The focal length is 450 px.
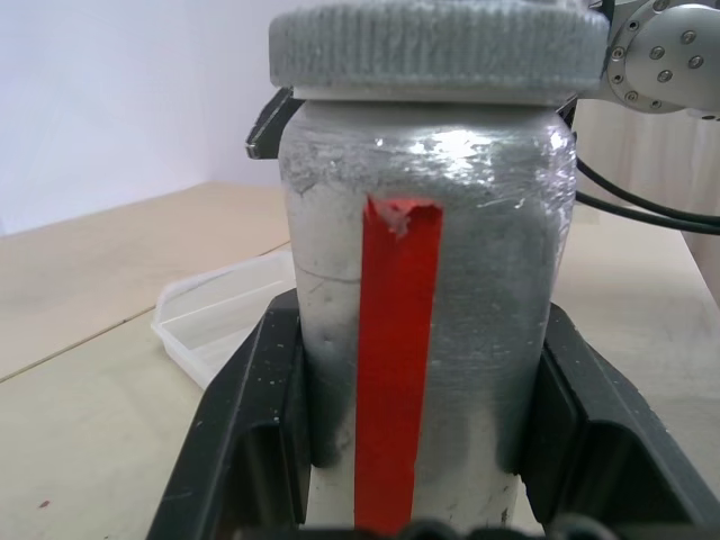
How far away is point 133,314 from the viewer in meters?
0.341

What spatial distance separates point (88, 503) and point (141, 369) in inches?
3.98

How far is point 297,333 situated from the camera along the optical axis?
7.4 centimetres

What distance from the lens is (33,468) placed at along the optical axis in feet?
0.650

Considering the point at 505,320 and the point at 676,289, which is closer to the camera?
the point at 505,320

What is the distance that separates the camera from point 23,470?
197 millimetres

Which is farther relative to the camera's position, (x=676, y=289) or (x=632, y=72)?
(x=676, y=289)

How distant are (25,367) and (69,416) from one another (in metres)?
0.078

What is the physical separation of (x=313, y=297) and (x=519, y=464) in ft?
0.150

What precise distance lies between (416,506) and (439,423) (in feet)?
0.059

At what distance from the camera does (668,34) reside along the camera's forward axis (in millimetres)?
210

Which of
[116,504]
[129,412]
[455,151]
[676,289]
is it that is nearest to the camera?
[455,151]

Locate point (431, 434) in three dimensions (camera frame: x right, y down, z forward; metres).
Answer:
(0.010, 0.025, 0.067)

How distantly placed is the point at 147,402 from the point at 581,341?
0.236 meters

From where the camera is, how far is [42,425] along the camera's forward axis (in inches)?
8.89

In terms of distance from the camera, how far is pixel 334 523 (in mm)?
81

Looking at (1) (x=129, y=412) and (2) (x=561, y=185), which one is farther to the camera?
(1) (x=129, y=412)

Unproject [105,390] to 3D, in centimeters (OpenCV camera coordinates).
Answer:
(-14.9, 7.0, 25.3)

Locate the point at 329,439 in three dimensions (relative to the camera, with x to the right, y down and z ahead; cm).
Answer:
(-0.6, 2.9, 7.4)

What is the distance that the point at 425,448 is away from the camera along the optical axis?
68mm

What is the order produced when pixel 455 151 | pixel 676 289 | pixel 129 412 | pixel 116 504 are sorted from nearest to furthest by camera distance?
pixel 455 151 → pixel 116 504 → pixel 129 412 → pixel 676 289

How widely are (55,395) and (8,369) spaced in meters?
0.056

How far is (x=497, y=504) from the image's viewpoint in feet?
0.251
